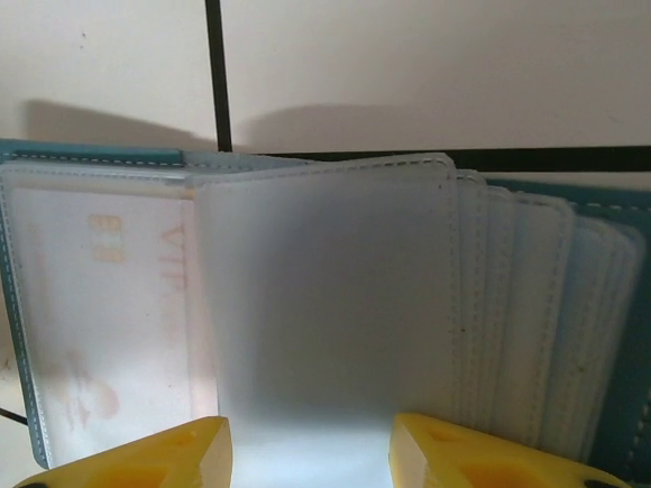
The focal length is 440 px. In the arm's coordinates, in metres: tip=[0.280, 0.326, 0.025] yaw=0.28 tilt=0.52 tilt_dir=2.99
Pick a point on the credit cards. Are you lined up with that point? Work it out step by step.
Credit cards: at (101, 303)
Spot straight below the gripper: (320, 428)
Offset right in the picture ~ -0.058 m
Offset up in the picture ~ 0.023 m
Picture right, in the arm's axes = (cos(yaw), sin(yaw)) = (cos(0.28), sin(0.28)) = (0.961, 0.276)
Picture up, in the arm's axes = (-sin(yaw), cos(yaw)) = (-0.276, 0.961)
Move = offset right * picture right + offset up * picture up = -0.058 * (0.961, 0.276) + 0.023 * (-0.276, 0.961) = (-0.062, 0.006) m
Goal = tip + move = (0.280, 0.326) + (-0.062, 0.006) = (0.218, 0.332) m
Distance to move = sqrt((-0.062)**2 + 0.006**2) = 0.062 m
Lined up (within 0.02 m)? 0.062 >= 0.02, so no
